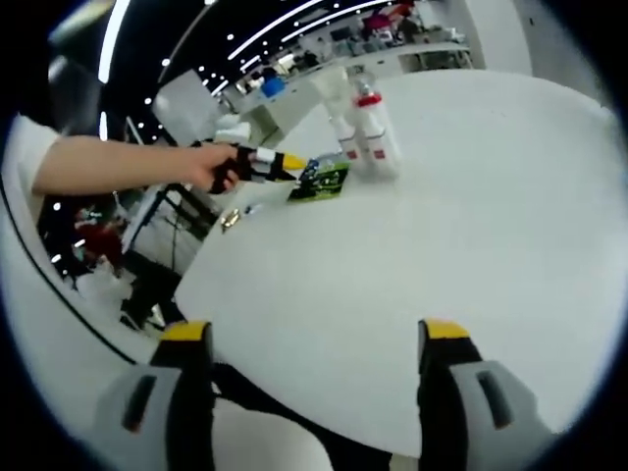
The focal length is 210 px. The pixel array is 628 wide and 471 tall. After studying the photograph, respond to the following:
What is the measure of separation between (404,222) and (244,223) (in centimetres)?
32.9

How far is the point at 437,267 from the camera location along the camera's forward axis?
0.187 metres

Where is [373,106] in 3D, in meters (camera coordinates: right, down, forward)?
(0.082, -0.179, 0.243)

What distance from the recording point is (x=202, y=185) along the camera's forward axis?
0.991ft

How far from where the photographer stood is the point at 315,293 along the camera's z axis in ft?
0.795

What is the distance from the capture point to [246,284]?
31.0cm

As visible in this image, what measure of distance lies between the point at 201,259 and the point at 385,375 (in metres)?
0.451

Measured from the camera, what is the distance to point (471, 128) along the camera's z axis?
281 mm

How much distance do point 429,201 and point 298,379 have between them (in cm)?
26.8

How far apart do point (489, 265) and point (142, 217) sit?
2.347 ft

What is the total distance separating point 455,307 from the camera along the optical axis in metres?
0.153

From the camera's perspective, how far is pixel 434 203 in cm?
23.6

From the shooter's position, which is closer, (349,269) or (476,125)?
(349,269)

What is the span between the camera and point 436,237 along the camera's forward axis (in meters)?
0.208

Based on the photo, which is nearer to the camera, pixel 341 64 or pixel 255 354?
pixel 255 354

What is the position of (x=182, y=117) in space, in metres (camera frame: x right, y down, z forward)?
(-2.698, -2.337, 3.008)

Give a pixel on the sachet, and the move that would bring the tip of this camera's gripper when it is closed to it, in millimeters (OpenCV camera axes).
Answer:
(322, 183), offset (1, -146, 247)

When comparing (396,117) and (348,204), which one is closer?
(348,204)
